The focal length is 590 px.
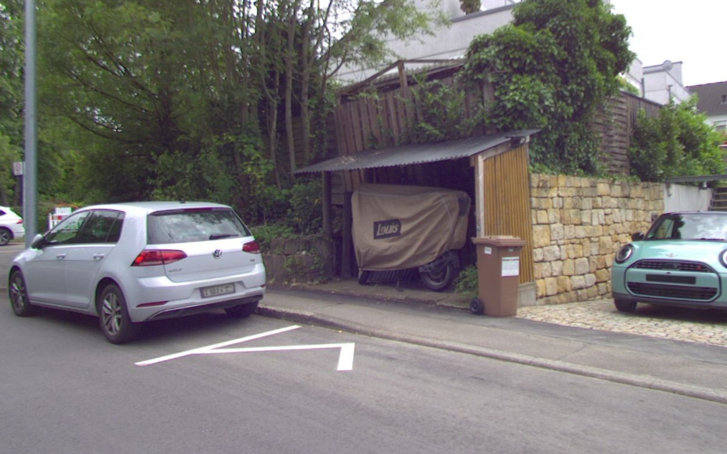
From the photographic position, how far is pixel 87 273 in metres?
6.71

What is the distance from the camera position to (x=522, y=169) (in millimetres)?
8048

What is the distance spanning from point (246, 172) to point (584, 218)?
6.00 m

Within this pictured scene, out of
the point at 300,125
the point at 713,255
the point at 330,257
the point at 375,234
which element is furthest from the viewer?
the point at 300,125

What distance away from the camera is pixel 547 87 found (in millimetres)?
8627

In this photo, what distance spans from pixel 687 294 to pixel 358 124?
6.23 metres

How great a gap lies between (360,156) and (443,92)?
1.66m

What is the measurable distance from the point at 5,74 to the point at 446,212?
39601 mm

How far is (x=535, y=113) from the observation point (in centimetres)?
867

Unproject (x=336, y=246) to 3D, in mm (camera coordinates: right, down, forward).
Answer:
(-447, 323, 10270)

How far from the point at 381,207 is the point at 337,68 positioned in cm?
287

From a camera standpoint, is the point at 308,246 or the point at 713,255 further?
the point at 308,246

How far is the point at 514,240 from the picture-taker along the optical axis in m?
6.76

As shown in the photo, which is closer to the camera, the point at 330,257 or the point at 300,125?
the point at 330,257

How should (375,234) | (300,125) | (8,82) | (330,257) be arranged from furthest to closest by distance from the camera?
(8,82), (300,125), (330,257), (375,234)

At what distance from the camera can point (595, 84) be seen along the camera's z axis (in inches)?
373

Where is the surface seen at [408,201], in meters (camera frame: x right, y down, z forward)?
(0.64, -0.35, 8.30)

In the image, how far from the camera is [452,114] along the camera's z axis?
30.4ft

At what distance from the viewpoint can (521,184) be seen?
26.3 ft

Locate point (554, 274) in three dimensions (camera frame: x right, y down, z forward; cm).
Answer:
(279, 67, 858)

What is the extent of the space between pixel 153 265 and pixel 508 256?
3.85 meters

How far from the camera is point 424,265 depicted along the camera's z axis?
8.16 metres

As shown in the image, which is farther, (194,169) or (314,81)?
(194,169)
